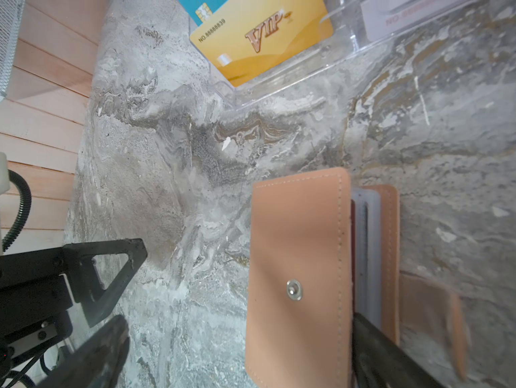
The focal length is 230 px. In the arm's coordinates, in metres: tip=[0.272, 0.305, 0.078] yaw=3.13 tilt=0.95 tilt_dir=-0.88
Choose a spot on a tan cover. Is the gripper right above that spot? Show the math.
Tan cover: pixel (297, 350)
Spot straight below the gripper: (268, 312)
Gap right in the image ≈ 0.016 m
Gap up in the image ≈ -0.012 m
Image right, in the arm's axes = (cos(yaw), sin(yaw)) = (cos(3.13), sin(3.13)) = (-1.000, 0.012)
Image up, in the arm's axes = (-sin(yaw), cos(yaw)) = (-0.012, -1.000)
Move = gap right × image right + gap up × image up = 0.016 × (-1.000, 0.012) + (-0.012) × (-0.012, -1.000) = (-0.016, 0.012) m
New position = tip + move = (0.272, 0.305) + (-0.016, 0.012) = (0.256, 0.317) m
Distance to move = √((-0.016)² + 0.012²) = 0.02000 m
Lined up (within 0.02 m)? 0.02000 ≥ 0.02, so no
